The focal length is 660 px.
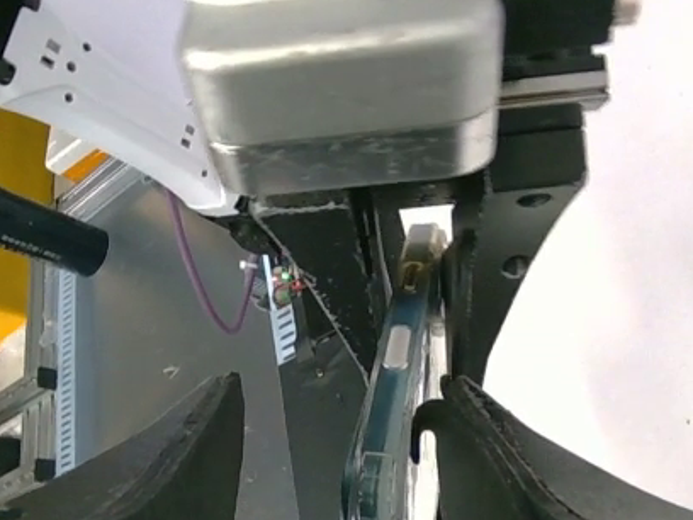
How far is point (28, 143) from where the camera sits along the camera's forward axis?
8.190 ft

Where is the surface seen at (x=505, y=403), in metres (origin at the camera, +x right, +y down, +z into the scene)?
(0.116, 0.105, 0.478)

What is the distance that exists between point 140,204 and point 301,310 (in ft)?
1.153

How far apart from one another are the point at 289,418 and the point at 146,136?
27.3 cm

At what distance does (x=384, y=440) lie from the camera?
136 mm

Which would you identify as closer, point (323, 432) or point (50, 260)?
point (323, 432)

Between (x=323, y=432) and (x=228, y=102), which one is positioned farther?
(x=323, y=432)

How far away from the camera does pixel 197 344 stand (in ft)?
2.311

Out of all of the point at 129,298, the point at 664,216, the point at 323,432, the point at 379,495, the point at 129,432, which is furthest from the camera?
the point at 129,298

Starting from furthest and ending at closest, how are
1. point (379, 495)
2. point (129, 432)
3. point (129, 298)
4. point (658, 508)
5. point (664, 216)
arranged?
point (129, 298), point (129, 432), point (664, 216), point (379, 495), point (658, 508)

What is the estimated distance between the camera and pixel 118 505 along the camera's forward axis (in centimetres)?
7.5

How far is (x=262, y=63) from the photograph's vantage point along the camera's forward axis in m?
0.083

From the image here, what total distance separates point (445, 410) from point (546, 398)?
0.355m

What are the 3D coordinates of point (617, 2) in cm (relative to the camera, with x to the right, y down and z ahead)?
(3.5, -3.3, 8.8)

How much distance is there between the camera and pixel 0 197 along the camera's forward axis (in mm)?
763

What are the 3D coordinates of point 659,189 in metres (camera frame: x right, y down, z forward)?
(0.220, -0.049, 0.465)

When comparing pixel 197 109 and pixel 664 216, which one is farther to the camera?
pixel 664 216

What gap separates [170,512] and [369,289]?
10.5 centimetres

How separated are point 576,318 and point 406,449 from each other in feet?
1.170

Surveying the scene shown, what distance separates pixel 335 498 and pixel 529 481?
0.479m

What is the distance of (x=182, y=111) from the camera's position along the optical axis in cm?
50.8

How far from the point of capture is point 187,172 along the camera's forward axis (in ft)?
1.676

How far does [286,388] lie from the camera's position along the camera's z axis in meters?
0.606
